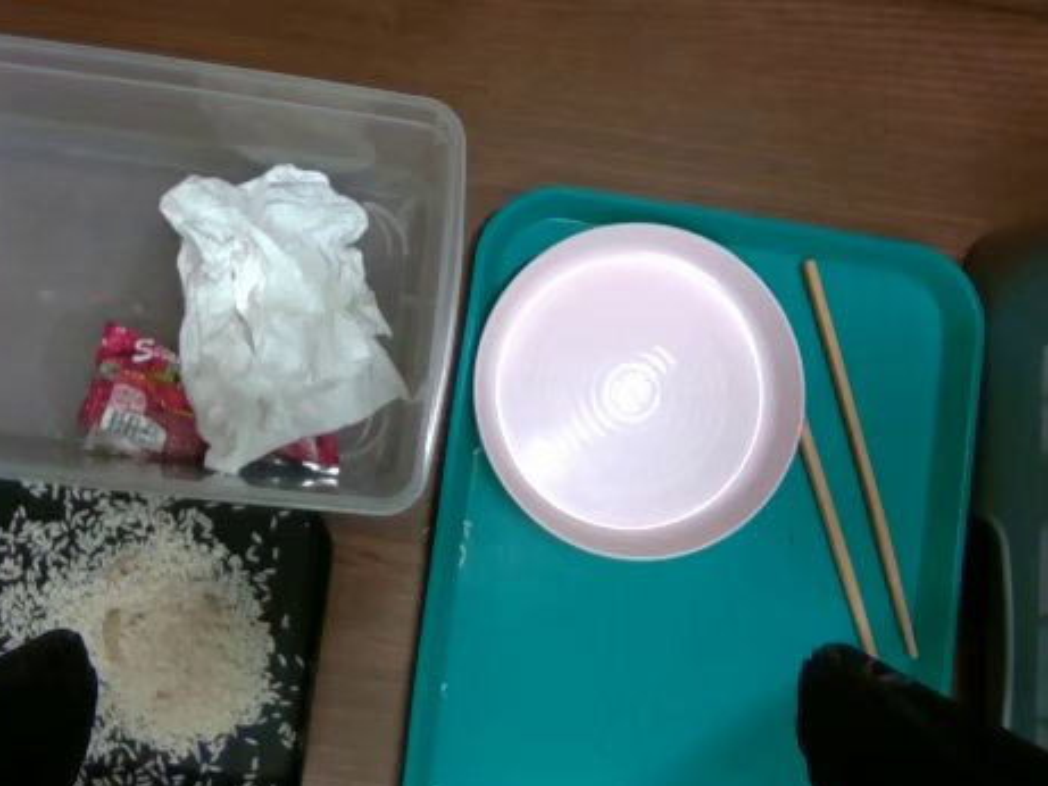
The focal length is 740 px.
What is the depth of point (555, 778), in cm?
41.2
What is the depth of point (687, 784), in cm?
41.6
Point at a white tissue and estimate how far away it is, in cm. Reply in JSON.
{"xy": [289, 373], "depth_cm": 37.5}
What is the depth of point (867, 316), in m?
0.439
